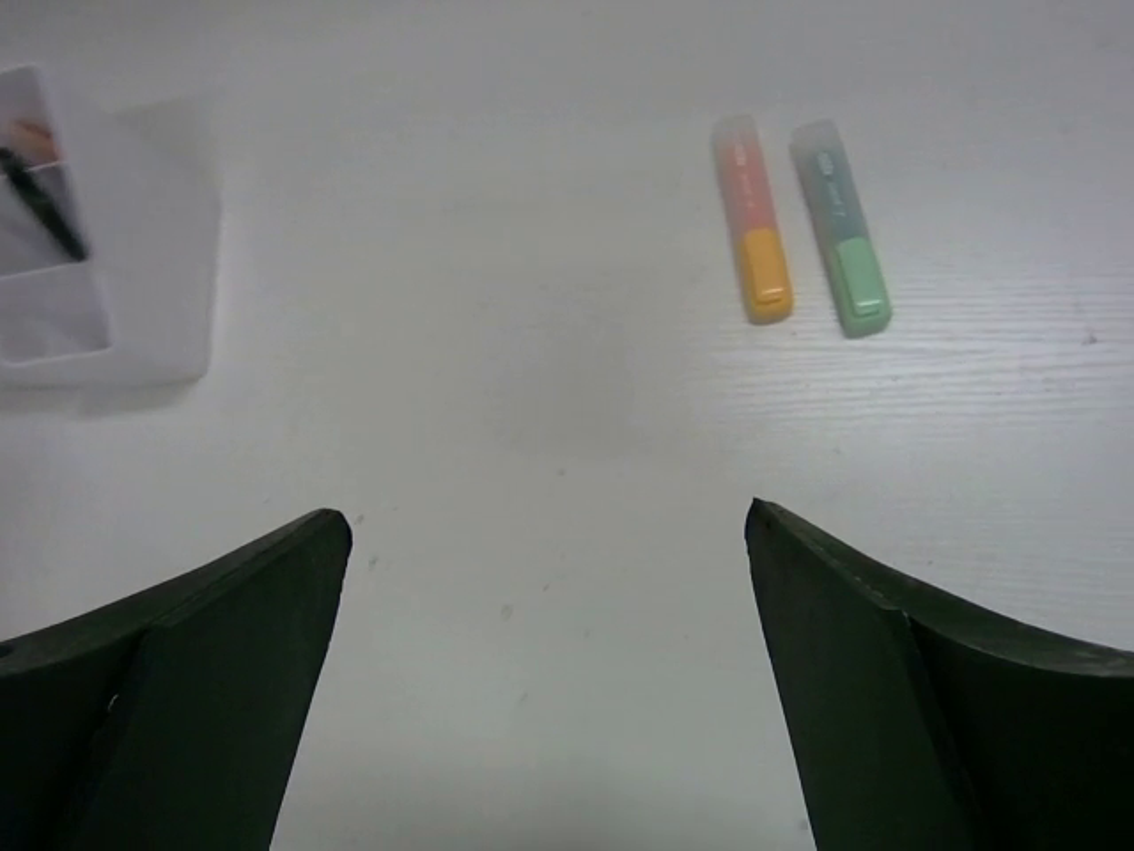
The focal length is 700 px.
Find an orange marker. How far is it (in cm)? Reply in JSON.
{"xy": [762, 261], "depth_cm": 36.3}
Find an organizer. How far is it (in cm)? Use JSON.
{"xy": [119, 318], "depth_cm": 40.7}
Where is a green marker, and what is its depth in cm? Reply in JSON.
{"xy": [860, 293], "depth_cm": 34.6}
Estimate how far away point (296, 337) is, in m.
0.46
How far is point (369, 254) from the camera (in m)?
0.45
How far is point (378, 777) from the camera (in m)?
0.39
